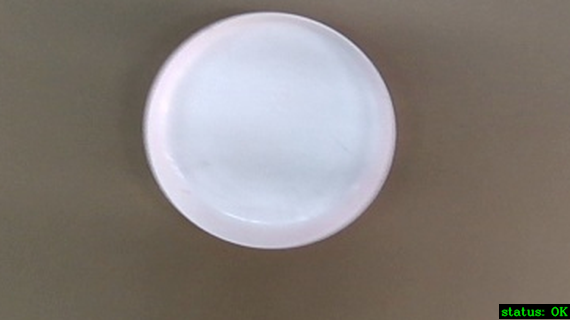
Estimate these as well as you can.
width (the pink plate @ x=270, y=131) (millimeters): 186
